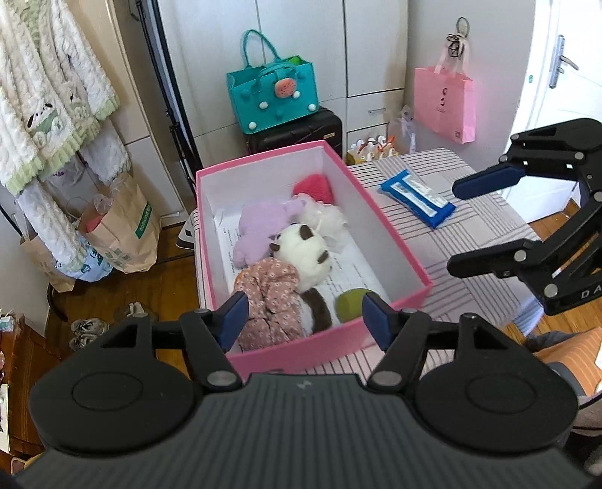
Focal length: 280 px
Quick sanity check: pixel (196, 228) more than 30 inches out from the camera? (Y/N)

N

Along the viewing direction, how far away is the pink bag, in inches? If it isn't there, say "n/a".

around 36.4 inches

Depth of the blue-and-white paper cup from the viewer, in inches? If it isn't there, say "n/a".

n/a

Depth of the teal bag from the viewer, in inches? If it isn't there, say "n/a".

around 33.8 inches

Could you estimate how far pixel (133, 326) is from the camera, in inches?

around 3.2 inches

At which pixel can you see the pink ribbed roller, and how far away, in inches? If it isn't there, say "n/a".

n/a

